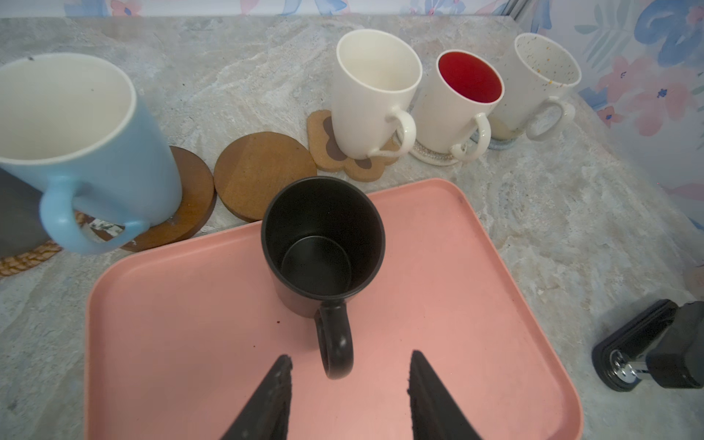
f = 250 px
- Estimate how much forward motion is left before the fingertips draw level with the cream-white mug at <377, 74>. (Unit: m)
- 0.252 m.
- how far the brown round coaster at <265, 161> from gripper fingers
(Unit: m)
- 0.236 m.
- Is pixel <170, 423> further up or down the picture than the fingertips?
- Down.
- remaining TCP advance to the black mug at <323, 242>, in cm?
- 15.8 cm.
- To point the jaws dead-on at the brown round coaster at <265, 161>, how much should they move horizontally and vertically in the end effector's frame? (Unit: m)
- 0.088 m left, 0.024 m up.
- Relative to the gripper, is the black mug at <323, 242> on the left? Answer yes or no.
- Yes.
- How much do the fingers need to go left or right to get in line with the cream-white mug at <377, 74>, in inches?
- 1.5 in right.
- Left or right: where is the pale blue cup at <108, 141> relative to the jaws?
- Left.
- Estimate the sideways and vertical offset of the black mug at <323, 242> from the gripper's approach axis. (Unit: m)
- 0.021 m left, 0.040 m down.
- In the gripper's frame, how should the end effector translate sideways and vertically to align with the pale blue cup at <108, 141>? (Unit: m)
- 0.134 m left, 0.065 m up.
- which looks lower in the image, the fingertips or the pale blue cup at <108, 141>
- The fingertips.
